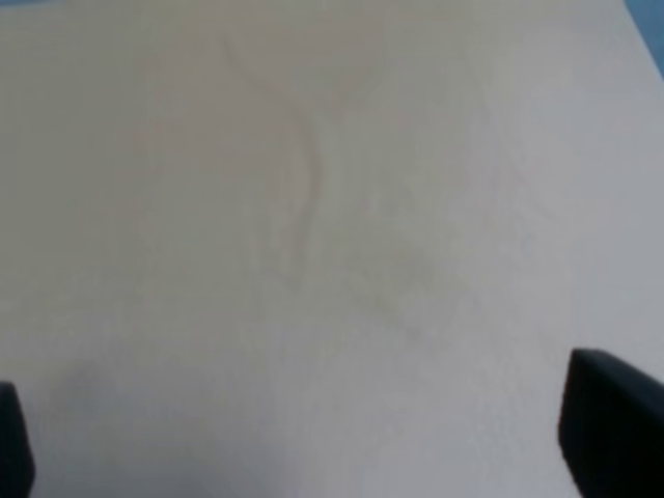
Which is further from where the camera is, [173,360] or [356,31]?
[356,31]

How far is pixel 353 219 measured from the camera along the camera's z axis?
45.0cm

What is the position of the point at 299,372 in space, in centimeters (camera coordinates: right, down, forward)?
(-2.4, 6.9, 39.5)

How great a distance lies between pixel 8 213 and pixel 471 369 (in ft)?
1.127

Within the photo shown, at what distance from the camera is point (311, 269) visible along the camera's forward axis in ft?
1.415

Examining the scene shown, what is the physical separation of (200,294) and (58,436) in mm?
119

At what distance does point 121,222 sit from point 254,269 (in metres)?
0.106

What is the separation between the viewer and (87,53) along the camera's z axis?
0.543 meters

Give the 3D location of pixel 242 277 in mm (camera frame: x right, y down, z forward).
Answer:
(-65, 10, 431)

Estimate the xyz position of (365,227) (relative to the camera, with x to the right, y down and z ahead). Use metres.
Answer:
(0.019, -0.024, 0.446)

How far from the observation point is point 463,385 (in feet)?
1.270

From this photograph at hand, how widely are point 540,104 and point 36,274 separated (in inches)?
15.26

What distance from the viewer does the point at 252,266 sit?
0.434m

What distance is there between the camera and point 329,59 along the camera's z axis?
1.732 ft

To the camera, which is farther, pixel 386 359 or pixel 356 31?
pixel 356 31

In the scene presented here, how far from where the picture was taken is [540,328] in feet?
1.323

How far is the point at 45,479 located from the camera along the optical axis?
37.1 cm

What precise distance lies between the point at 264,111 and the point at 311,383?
22.7 centimetres

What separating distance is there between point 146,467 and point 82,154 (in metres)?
0.248

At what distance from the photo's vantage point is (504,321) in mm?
407
